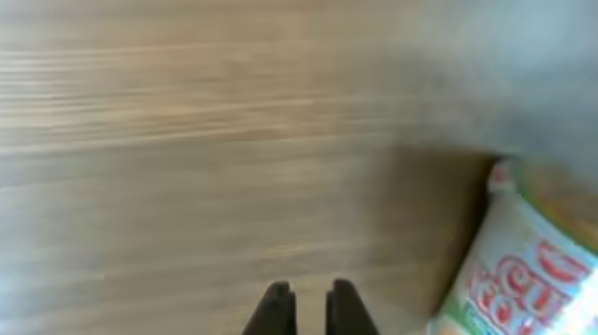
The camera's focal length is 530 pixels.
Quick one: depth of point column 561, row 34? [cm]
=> Around 25.5 cm.
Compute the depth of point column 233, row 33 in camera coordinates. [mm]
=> Around 221 mm.
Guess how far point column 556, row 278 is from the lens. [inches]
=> Around 8.7 in.
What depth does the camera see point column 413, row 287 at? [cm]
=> Around 29.5 cm.
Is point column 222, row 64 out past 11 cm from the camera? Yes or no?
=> Yes.
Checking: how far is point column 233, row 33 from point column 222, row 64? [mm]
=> Around 14 mm.
